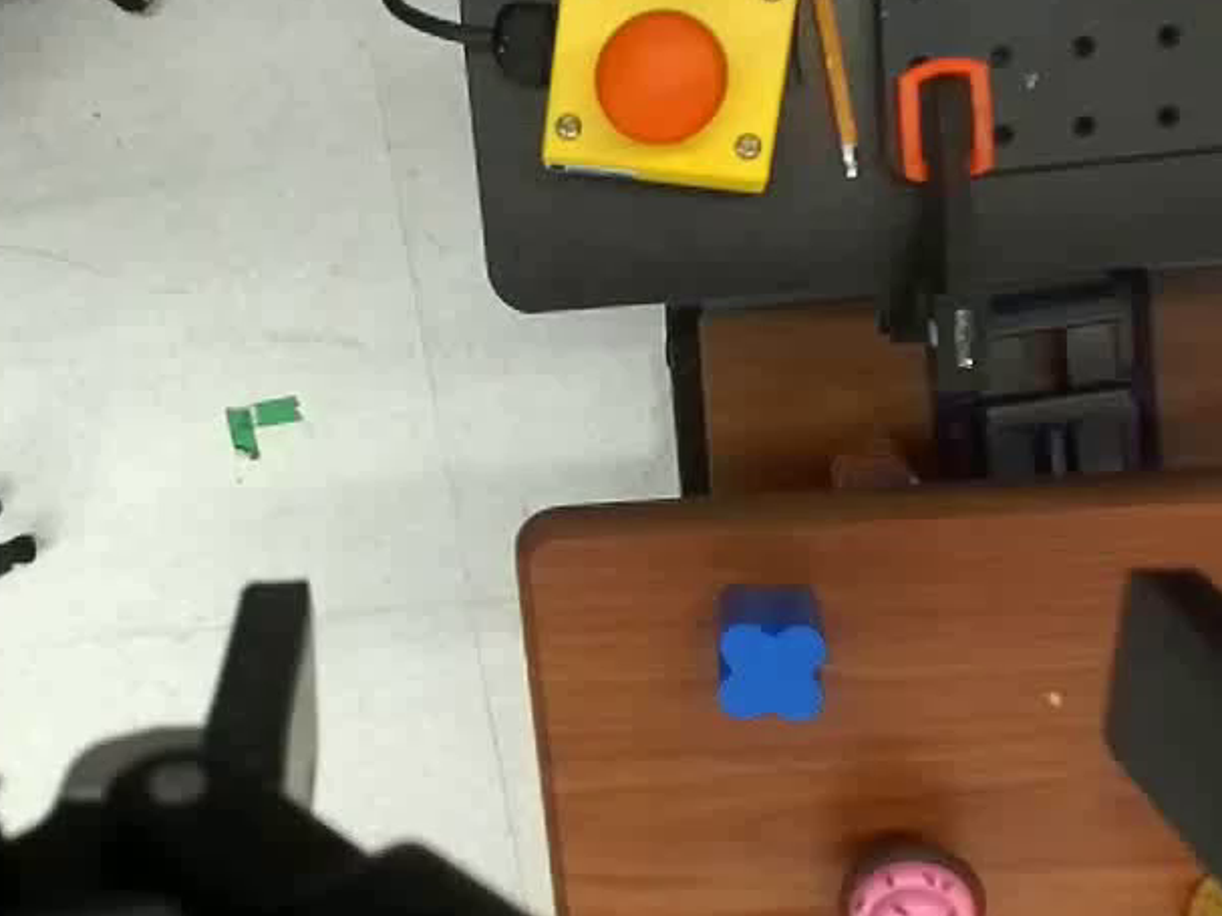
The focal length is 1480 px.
The blue block @ (772, 649) has a width of 3.8 centimeters.
